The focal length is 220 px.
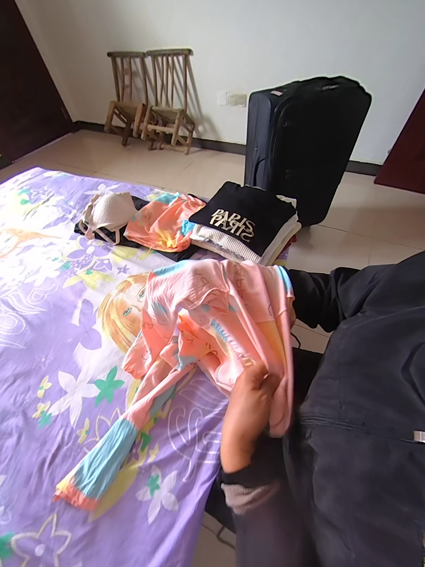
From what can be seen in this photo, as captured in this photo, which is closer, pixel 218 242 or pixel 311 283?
pixel 311 283

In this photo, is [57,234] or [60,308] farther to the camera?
[57,234]

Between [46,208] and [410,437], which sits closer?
[410,437]

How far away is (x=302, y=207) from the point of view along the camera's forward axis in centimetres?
130.8

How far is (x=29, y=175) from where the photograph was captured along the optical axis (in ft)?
3.48

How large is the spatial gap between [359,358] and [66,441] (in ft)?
1.78

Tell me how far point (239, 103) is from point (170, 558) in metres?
2.40

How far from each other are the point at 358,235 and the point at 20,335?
1746 millimetres

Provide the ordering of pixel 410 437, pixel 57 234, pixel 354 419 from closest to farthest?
pixel 410 437
pixel 354 419
pixel 57 234

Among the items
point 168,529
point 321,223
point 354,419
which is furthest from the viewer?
point 321,223

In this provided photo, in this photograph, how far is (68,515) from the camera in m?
0.37

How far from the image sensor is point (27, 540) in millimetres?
356

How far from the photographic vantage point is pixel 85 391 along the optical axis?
1.603ft

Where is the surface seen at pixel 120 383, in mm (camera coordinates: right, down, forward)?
(-207, 223, 493)

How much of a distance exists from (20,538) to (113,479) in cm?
15.3

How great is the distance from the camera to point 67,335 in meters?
0.57

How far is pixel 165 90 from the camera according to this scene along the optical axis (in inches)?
76.70

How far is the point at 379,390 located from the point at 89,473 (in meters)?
0.48

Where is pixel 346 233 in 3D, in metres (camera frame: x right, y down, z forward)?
(0.883, -0.327, 1.446)

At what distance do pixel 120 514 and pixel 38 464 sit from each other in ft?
0.61

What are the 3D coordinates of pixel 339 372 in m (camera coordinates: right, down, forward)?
(0.146, 0.102, 0.253)

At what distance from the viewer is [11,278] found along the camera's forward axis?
692 millimetres

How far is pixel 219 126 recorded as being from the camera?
7.162 ft
